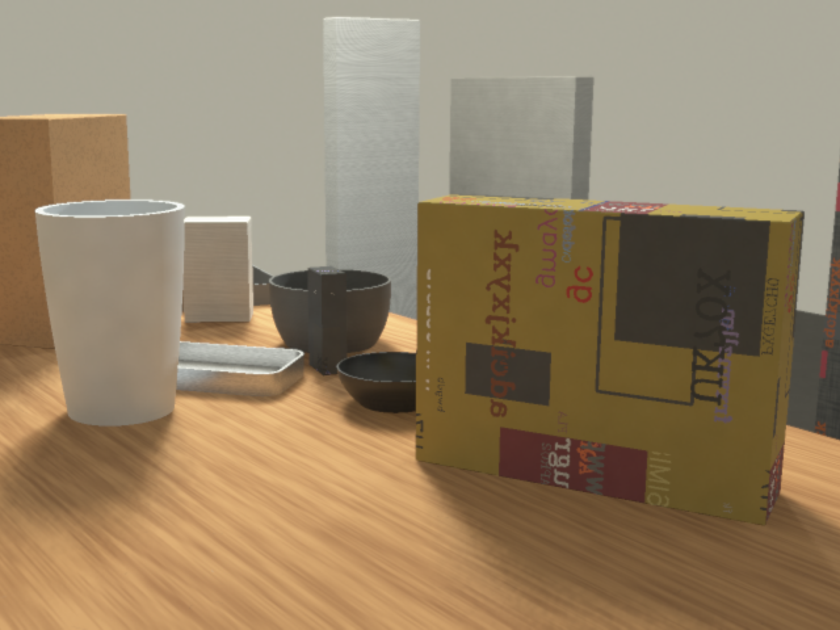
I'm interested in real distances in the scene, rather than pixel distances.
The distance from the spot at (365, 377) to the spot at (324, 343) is 55 mm.
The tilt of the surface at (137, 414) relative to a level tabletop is 83 deg.
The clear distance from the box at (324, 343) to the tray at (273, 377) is 11 mm.
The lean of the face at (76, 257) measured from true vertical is 4 deg.
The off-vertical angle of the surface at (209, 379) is 0 deg.
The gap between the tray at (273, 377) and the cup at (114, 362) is 15 mm.
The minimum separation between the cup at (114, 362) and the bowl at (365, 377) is 110 mm.
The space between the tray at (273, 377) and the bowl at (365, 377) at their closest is 45 mm.
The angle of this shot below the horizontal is 12 deg.
